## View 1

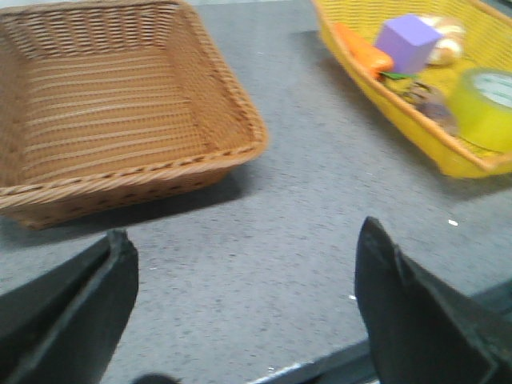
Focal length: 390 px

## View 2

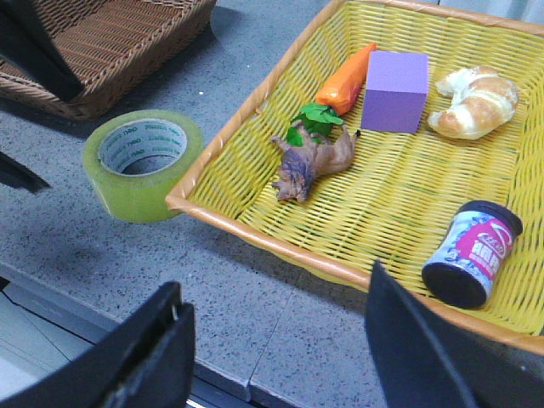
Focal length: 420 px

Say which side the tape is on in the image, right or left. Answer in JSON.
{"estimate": "left"}
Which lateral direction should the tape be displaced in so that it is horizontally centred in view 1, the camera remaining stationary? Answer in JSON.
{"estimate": "left"}
